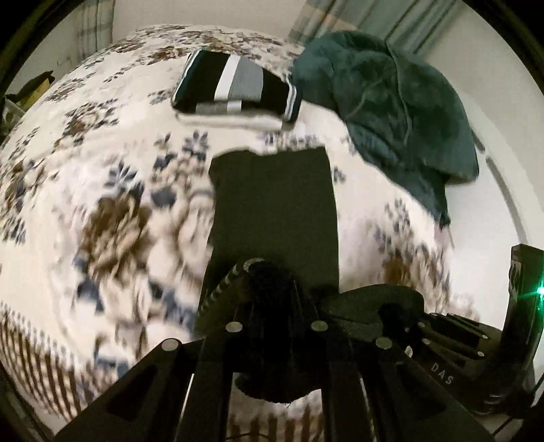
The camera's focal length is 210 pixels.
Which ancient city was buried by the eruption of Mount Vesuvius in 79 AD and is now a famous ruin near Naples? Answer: Pompeii
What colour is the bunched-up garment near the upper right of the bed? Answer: Dark teal green
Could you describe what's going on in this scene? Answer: A black gripper is reaching over a bed and is right at a dark garment spread out on it. Other clothes lie nearby, some folded in a small stack and one in a crumpled heap. The bed has a patterned cover, and the view is tilted.
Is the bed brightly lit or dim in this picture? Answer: The bed is brightly lit, with its pale areas looking nearly white.
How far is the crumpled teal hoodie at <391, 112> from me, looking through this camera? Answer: 60.9 cm
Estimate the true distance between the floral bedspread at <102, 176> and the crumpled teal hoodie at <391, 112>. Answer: 91.3 cm
